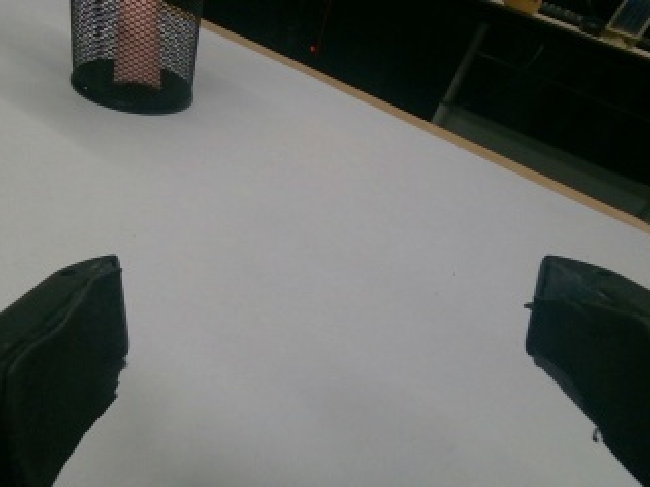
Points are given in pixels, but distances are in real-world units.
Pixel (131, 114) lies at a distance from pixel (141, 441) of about 225 mm.
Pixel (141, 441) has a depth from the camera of 130 mm.
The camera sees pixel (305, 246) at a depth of 233 mm.
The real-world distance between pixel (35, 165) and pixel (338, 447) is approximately 197 mm.
